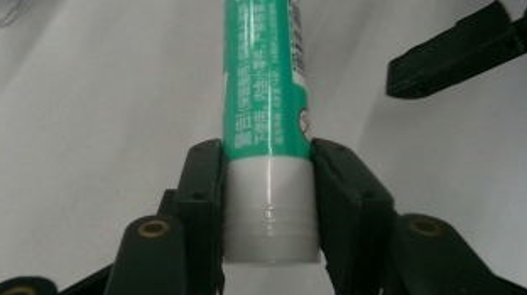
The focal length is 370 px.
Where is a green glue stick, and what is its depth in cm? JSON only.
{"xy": [264, 90], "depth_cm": 8.5}
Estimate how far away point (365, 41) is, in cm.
18.4
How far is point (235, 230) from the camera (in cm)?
8.0
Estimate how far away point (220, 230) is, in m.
0.077
